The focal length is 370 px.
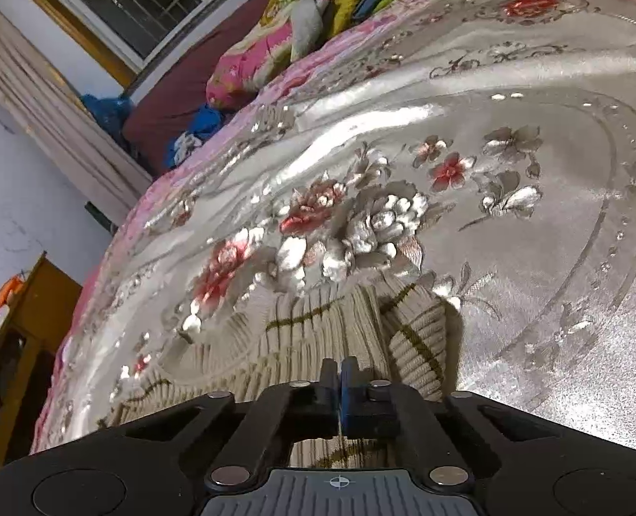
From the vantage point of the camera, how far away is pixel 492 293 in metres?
0.183

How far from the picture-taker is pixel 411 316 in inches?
7.38

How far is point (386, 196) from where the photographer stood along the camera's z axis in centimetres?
30.5

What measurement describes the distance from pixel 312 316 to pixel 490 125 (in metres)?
0.215

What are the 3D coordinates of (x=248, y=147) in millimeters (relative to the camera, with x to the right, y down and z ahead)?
(-128, -200, 653)

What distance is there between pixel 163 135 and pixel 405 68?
77.17 inches

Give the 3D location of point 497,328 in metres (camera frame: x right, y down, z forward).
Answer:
(0.089, 0.035, 0.169)

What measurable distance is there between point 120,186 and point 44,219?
0.558 metres

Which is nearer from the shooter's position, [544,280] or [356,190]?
[544,280]

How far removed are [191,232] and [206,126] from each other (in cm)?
128.7

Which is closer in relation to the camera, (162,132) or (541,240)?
(541,240)

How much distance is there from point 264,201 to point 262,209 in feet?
0.051

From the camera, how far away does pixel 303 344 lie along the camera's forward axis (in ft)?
0.736

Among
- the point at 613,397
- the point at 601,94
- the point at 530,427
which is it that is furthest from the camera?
the point at 601,94

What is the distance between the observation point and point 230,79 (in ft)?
4.918

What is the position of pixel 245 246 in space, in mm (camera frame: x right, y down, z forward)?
(-81, -13, 412)

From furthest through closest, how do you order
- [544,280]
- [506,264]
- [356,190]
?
[356,190]
[506,264]
[544,280]

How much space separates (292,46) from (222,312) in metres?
1.309

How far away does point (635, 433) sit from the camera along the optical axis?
0.091 meters

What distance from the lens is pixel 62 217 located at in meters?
2.010

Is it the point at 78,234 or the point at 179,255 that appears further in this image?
the point at 78,234

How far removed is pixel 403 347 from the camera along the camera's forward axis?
0.169 m

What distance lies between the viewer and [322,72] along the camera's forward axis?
2.250 ft
